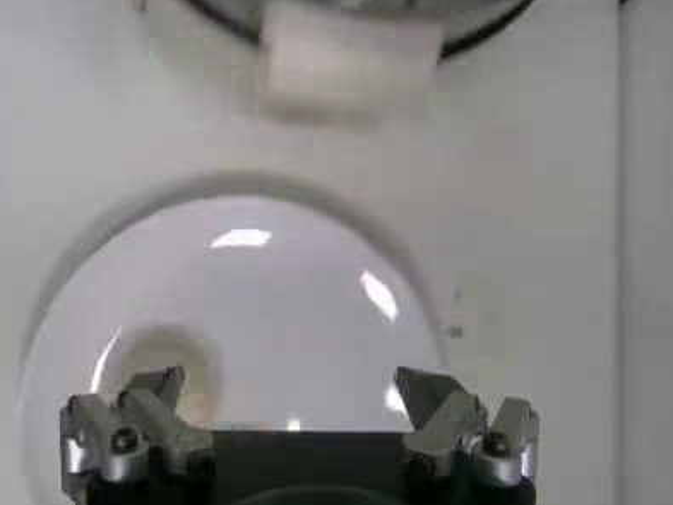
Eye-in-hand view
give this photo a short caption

a robot gripper hovering over a glossy white dish.

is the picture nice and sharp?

no, it's fairly soft and blurry, especially toward the top.

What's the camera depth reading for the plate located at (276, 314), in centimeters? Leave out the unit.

43.3

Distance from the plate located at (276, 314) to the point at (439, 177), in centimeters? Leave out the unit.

17.7

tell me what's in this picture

a two-fingered gripper reaches over a shiny white round dish on a pale surface, with part of a dark-rimmed round object at the top.

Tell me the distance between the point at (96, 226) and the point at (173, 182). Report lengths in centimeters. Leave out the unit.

6.8

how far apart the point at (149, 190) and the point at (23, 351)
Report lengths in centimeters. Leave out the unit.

15.2

